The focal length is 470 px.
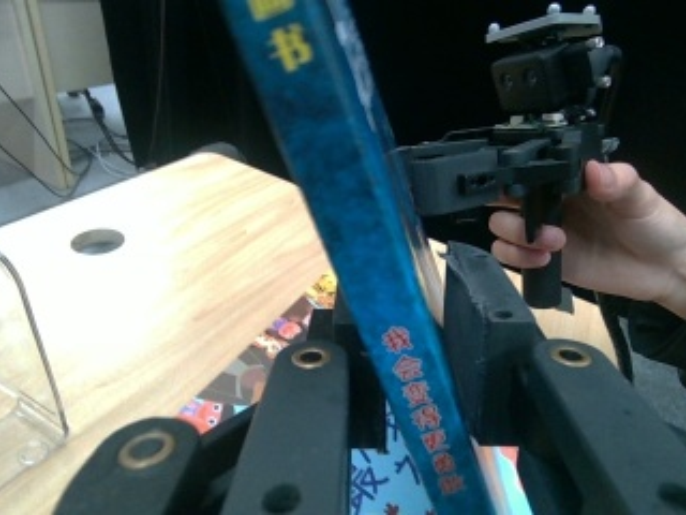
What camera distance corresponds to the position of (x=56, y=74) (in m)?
1.458

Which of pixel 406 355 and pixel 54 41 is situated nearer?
pixel 406 355

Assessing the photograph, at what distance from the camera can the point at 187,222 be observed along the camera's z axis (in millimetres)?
536

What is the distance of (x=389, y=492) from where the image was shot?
0.259m

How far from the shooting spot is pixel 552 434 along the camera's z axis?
2.35 inches

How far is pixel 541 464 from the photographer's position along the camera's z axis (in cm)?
6.7

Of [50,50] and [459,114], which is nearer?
[459,114]

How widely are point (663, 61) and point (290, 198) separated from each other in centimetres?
72.2

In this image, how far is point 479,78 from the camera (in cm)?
104.0

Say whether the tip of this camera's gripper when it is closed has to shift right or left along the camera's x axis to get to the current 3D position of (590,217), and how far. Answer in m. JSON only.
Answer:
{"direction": "right", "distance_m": 0.140}

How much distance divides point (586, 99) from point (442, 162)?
0.119 meters

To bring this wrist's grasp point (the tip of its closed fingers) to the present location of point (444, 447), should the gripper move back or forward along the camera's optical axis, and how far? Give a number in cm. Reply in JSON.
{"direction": "back", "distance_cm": 3.7}

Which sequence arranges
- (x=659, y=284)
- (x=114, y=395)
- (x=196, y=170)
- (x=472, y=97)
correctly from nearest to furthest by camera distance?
(x=659, y=284) → (x=114, y=395) → (x=196, y=170) → (x=472, y=97)

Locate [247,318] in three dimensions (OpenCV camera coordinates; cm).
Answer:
(-8.5, 5.5, 42.4)

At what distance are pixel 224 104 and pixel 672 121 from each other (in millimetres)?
1350

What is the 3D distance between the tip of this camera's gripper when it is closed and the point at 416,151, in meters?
0.166

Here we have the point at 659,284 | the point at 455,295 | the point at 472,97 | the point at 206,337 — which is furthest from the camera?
the point at 472,97

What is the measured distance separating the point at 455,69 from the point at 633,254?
0.890 m

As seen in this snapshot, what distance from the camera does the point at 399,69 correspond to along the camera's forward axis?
1.156 m

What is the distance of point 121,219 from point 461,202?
1.433 ft

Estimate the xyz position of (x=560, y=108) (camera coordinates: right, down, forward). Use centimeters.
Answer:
(12.2, -8.4, 25.3)

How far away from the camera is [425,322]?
2.60 inches

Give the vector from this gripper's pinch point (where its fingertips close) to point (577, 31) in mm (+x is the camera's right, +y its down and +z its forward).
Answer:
(118, -136, 145)

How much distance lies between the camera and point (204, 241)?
20.18 inches

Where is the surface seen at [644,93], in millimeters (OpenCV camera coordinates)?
(564, -307, 833)

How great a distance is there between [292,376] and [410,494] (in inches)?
8.94

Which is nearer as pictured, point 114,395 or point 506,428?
point 506,428
